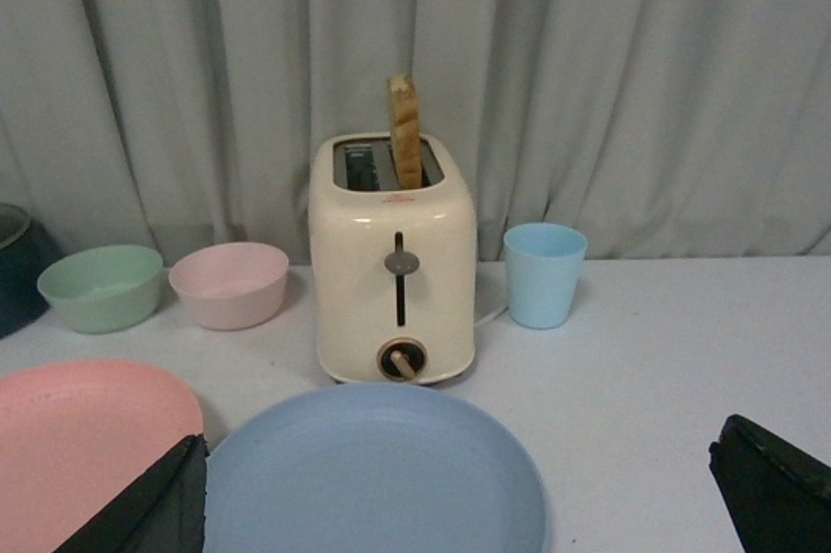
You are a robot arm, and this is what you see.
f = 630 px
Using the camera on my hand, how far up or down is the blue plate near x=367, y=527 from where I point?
down by 25.8cm

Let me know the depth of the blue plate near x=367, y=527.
approximately 40.0cm

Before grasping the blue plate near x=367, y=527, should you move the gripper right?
no

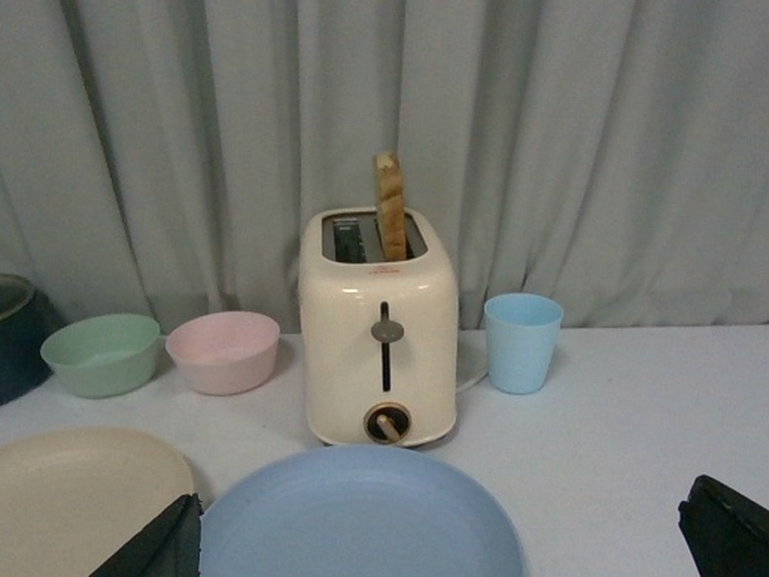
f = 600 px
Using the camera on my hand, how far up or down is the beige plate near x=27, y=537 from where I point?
down by 26.2cm

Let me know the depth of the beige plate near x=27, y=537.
approximately 44.0cm

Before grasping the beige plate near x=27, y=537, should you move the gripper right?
no

